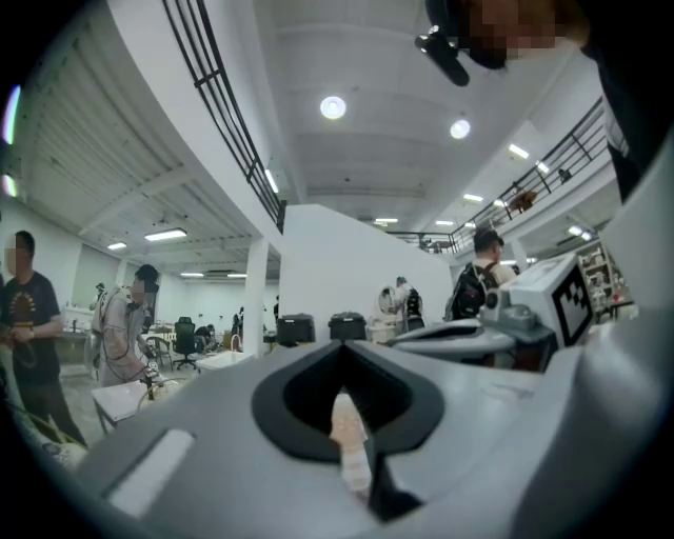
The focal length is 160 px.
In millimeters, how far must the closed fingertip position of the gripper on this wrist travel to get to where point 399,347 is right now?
52

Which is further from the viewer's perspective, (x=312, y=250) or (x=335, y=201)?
(x=335, y=201)

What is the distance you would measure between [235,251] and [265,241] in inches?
67.45

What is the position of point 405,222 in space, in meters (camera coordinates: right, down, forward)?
(3.797, -2.226, 8.318)

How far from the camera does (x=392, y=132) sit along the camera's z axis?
12.675 ft

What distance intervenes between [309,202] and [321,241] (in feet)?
14.070

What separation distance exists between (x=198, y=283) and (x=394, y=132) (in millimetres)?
8443

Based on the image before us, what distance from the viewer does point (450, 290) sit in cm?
331.2

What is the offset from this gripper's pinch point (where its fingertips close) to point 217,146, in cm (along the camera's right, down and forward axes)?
(-124.7, -124.3, 105.8)

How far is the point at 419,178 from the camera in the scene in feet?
18.224

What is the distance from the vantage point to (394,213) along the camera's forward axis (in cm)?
773.3

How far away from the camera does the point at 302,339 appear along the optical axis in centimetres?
220.8

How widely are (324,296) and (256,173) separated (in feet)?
8.825

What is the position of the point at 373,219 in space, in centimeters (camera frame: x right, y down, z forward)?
(183.8, -224.2, 799.1)

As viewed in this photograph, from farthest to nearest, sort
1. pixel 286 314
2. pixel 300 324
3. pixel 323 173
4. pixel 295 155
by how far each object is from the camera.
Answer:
pixel 323 173
pixel 295 155
pixel 286 314
pixel 300 324

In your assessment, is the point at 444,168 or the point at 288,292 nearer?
the point at 288,292

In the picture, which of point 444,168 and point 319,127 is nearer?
point 319,127

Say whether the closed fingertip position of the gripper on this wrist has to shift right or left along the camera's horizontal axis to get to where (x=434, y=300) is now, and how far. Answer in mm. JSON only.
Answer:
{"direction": "right", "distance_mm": 2186}

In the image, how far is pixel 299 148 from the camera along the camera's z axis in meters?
4.448

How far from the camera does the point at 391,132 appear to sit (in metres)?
3.876

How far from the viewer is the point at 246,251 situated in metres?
3.697

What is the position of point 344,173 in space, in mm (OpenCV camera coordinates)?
(257, -3384, 5526)

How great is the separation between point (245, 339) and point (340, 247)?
99.16 inches

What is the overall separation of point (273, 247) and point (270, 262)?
1.690 meters

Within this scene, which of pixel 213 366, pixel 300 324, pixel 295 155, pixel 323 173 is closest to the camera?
pixel 213 366

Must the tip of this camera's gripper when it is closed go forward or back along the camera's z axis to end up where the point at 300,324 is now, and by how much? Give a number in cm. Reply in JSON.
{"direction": "forward", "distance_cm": 217.0}

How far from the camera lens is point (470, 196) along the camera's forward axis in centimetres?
558.7
